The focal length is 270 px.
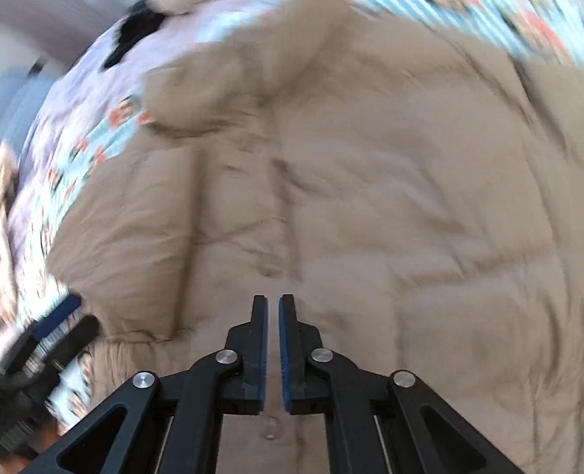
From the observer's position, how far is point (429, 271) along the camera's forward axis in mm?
120

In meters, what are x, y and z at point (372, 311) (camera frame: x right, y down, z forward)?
(0.041, 0.037, 0.127)

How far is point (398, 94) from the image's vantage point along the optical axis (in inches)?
5.71

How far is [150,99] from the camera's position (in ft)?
0.710

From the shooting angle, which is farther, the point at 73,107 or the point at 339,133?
the point at 73,107

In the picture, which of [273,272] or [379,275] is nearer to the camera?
[379,275]

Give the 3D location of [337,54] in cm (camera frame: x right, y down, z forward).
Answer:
(3.6, -13.5, 16.3)

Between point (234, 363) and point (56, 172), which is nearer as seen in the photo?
point (234, 363)

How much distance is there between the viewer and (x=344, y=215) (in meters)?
0.151

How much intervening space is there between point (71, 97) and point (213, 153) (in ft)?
3.419

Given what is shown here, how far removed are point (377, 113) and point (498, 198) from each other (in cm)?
9.1

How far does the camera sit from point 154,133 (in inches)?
9.17

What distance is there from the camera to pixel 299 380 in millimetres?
68

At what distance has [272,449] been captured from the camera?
0.119m

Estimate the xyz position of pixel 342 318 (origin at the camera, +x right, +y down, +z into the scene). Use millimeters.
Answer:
(27, 42, 133)

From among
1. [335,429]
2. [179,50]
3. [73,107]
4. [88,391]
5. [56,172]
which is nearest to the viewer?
[335,429]

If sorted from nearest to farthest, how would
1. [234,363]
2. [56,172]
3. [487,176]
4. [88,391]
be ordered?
1. [234,363]
2. [487,176]
3. [88,391]
4. [56,172]

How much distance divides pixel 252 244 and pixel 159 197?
0.078 metres

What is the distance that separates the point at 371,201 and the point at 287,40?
0.140m

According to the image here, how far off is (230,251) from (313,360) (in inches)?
4.69

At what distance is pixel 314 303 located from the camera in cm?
14.3

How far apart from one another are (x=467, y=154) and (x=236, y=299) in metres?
0.164

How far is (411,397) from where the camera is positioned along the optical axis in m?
0.056
